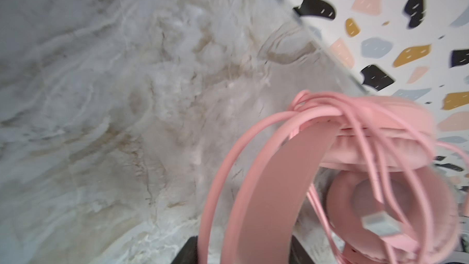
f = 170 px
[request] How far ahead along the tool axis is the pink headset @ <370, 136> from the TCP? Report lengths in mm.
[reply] I'd say 43 millimetres.
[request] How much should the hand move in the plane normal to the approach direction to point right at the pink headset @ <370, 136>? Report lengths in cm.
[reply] You'd move 8.5 centimetres right and 4.2 centimetres up.
